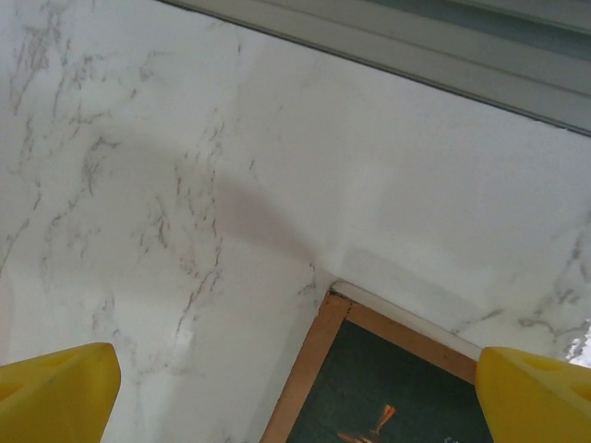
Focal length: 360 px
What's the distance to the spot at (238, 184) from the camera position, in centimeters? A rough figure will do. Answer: 13 cm.
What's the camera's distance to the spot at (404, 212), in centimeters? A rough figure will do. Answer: 11 cm.
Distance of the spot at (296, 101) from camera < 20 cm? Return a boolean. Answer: True
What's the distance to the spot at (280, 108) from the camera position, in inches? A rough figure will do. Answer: 5 in.
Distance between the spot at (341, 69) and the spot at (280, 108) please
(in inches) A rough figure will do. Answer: 1 in.
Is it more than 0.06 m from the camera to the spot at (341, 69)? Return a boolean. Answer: True
